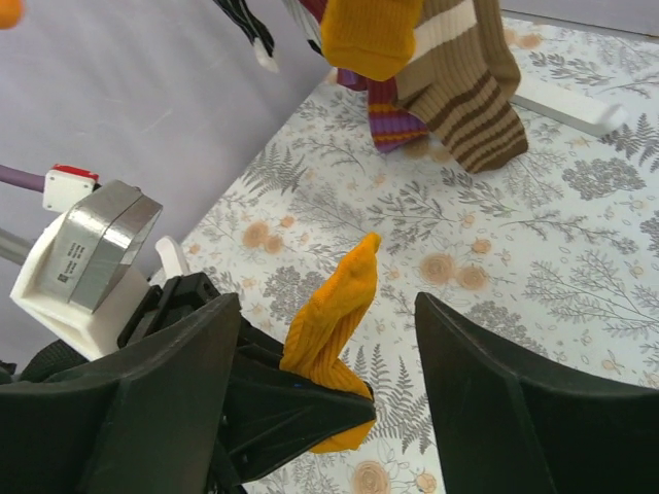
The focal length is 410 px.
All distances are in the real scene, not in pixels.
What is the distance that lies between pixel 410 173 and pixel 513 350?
1.539 ft

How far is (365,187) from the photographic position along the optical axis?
22.08 inches

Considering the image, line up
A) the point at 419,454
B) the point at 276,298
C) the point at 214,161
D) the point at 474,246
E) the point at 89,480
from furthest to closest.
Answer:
the point at 214,161
the point at 276,298
the point at 474,246
the point at 419,454
the point at 89,480

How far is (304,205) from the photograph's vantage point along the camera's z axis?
0.595 meters

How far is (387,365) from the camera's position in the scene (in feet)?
1.465

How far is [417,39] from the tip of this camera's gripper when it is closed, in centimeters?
24.6

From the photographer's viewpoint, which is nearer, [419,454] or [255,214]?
[419,454]

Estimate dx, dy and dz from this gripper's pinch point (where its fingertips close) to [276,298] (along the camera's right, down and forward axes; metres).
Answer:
(-0.071, 0.045, 0.398)

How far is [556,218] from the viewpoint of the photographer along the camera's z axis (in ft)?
1.424

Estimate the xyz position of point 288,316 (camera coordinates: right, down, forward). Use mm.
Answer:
(-53, 84, 528)

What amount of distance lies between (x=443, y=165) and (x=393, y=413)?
309mm

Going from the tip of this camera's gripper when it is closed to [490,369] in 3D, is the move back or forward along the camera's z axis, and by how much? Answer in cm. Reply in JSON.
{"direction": "back", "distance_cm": 6.9}

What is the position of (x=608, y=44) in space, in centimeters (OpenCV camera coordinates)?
(34.3, -25.5, 49.3)

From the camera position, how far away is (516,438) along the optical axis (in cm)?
6.8

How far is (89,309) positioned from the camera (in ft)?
0.513

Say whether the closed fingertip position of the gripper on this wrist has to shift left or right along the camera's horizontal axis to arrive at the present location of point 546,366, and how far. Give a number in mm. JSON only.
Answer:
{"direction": "right", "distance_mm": 45}

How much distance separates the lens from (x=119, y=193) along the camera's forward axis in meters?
0.165

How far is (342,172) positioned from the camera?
590 mm

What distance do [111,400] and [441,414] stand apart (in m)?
0.086

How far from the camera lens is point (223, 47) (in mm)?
597

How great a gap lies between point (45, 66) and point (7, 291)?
32.9cm

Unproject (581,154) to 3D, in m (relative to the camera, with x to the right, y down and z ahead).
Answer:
(0.283, -0.109, 0.451)

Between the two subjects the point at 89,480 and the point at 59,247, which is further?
the point at 59,247

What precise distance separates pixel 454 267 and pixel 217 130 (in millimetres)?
435

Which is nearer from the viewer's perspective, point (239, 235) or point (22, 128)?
point (22, 128)

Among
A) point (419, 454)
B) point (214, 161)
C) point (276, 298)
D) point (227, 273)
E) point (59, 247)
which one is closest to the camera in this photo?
point (59, 247)

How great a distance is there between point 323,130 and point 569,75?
0.342 metres
